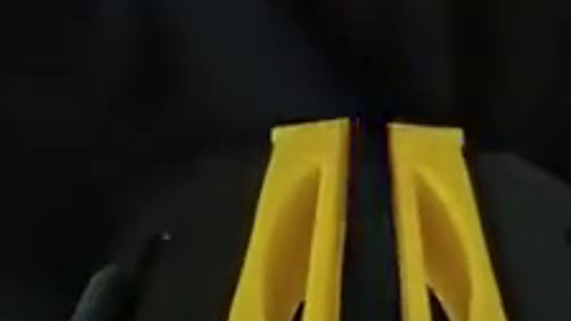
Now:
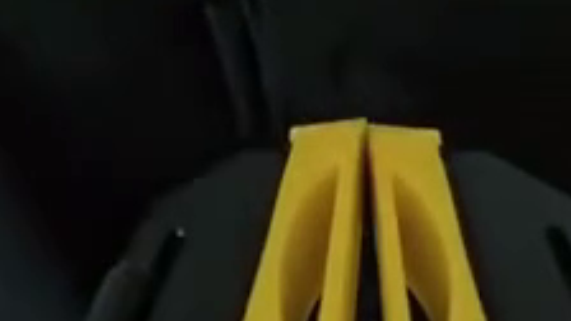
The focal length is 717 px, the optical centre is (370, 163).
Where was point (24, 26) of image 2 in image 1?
out of view
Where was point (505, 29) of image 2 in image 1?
out of view
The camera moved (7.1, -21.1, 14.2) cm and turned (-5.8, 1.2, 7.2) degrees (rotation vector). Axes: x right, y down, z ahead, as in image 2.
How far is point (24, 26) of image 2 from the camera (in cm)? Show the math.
Same point in image 1: out of view, so can't triangulate
Estimated depth ≈ 18.4 cm
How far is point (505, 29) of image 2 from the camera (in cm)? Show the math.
Same point in image 1: out of view, so can't triangulate
Estimated depth ≈ 26.7 cm
